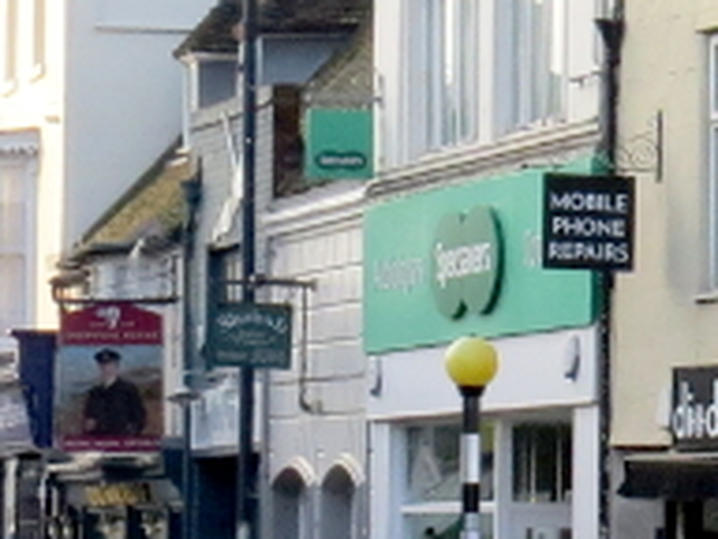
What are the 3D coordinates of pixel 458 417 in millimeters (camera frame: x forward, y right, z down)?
(32046, 644, 966)

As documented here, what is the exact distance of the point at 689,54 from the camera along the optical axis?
27.8 m

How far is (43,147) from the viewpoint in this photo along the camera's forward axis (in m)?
48.4

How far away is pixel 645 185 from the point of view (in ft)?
92.9

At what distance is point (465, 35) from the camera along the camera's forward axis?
105 feet

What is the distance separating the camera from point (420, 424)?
33117 mm

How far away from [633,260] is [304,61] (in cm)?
1326

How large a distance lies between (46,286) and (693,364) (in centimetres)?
2061

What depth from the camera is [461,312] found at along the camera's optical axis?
3117 centimetres

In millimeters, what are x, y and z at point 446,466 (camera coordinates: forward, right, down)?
(32868, 586, 1317)

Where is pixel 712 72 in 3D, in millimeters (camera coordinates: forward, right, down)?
(27717, 1998, -1121)

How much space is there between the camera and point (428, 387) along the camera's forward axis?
1268 inches

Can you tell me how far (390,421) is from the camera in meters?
33.3

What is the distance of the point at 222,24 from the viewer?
4182 centimetres

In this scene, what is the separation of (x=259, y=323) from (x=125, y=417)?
7388mm

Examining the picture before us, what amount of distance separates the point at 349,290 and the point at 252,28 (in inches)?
78.7
